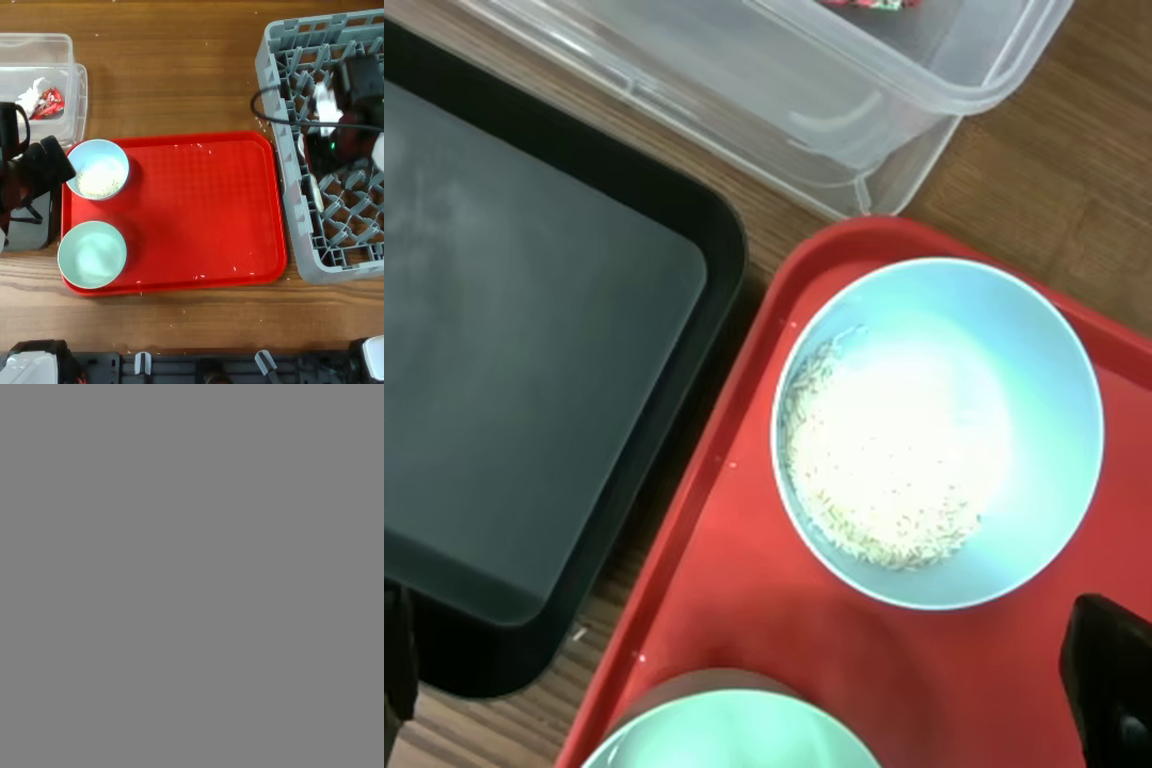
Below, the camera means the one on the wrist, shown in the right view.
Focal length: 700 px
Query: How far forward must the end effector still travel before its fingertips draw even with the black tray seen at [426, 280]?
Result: About 175 mm
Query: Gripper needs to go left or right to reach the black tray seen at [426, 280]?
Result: Left
